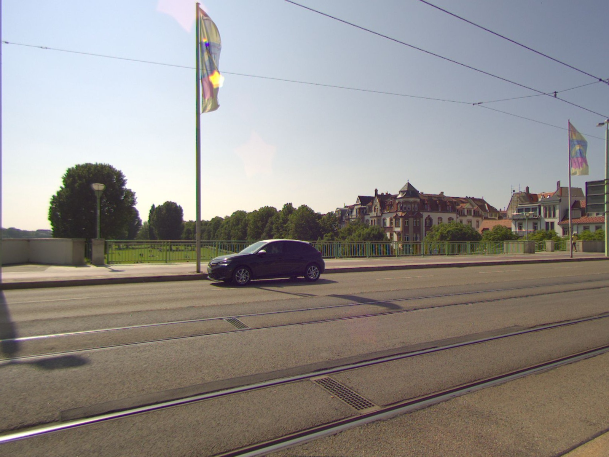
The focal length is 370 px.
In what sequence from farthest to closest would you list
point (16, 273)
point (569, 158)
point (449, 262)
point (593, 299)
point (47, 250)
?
point (569, 158) → point (449, 262) → point (47, 250) → point (16, 273) → point (593, 299)

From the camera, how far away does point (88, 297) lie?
897cm

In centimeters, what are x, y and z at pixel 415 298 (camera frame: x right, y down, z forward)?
(239, 145, 799)

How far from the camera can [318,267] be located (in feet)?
43.3

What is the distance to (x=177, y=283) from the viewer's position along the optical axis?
11650 millimetres

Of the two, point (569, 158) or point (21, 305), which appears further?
point (569, 158)

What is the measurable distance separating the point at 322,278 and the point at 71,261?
11.1m

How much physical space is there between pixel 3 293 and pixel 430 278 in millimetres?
12019

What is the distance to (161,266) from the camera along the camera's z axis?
1501 cm

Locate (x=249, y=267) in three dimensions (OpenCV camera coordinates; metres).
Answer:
(-1.73, 1.18, 11.91)

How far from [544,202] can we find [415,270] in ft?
228

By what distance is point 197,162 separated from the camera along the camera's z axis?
14.6 meters

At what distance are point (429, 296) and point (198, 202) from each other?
965cm

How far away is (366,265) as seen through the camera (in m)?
17.6

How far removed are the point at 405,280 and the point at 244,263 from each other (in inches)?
204

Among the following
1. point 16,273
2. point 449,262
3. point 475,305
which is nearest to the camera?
point 475,305

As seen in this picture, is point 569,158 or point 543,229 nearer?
point 569,158

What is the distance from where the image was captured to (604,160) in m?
29.8

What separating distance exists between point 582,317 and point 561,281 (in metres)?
5.75

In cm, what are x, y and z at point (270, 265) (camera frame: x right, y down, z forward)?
(-110, 117, 1241)

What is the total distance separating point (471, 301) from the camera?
7620mm

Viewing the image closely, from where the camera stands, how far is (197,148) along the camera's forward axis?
47.9 feet
